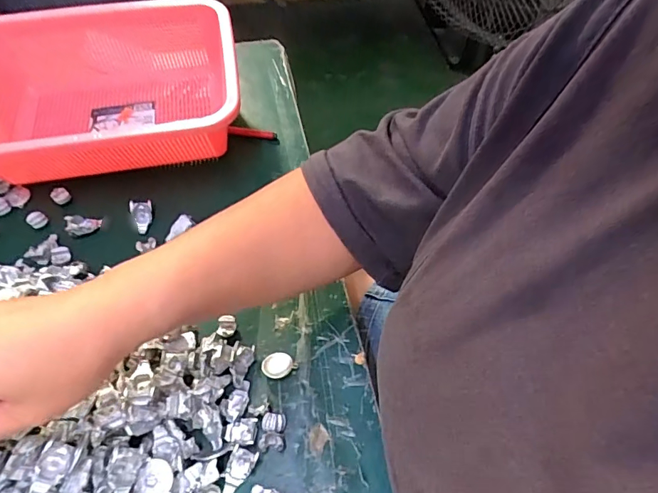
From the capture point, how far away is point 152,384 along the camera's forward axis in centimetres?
30.7

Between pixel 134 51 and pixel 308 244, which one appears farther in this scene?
pixel 134 51

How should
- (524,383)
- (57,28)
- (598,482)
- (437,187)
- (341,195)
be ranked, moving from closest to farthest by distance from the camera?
(598,482) → (524,383) → (437,187) → (341,195) → (57,28)

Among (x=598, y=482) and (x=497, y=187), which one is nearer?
(x=598, y=482)

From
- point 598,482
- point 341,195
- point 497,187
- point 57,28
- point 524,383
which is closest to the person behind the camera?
point 598,482

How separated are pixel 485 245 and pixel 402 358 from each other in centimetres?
7.5

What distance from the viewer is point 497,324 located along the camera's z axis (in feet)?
0.649

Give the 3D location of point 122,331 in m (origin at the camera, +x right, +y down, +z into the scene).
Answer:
(-0.109, 0.046, 0.247)

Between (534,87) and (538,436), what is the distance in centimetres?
15.8

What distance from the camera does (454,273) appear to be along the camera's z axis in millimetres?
223

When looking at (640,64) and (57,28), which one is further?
(57,28)

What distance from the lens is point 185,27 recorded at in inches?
19.84

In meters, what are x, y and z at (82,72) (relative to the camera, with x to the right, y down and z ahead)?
(-0.265, -0.189, 0.506)

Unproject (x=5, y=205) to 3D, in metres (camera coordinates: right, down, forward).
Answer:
(-0.307, -0.039, 0.452)

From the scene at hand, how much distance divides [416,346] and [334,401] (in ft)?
0.458

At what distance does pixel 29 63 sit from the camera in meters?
0.489

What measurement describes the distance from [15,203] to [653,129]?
51.9 centimetres

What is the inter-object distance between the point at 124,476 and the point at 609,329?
0.943ft

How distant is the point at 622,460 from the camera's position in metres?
0.148

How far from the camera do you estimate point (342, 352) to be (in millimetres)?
367

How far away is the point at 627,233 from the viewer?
16.5 centimetres

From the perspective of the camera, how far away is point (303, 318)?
0.384 meters
